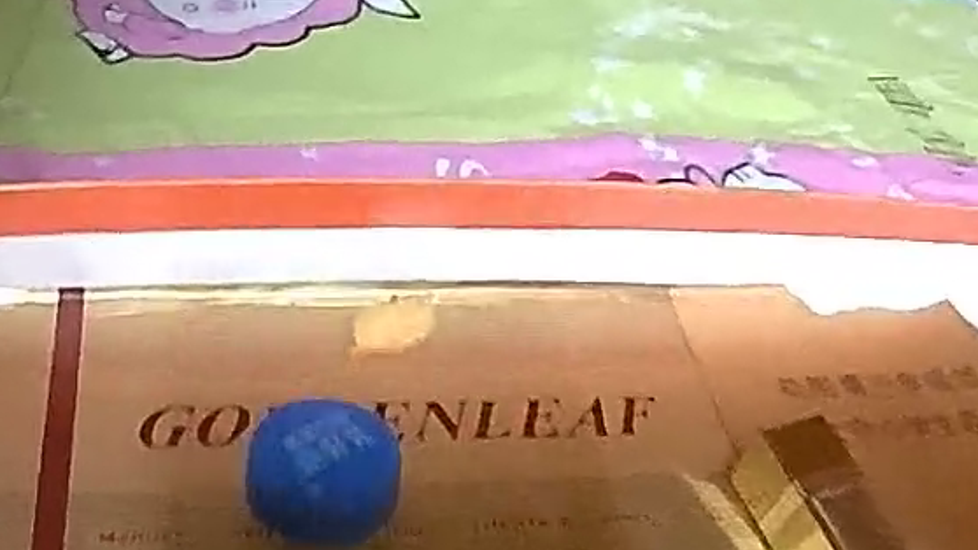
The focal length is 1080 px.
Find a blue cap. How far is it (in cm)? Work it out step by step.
Location: (318, 463)
Opposite edges: (246, 471), (400, 471)
Apparent span = 400 − 246 = 154 px
Real span ≈ 3.0 cm
Distance = focal length × real span ÷ apparent span = 1080 × 3.0 ÷ 154 = 21.0 cm
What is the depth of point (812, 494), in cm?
20.1
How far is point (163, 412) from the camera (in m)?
0.23
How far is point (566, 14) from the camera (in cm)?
35.5
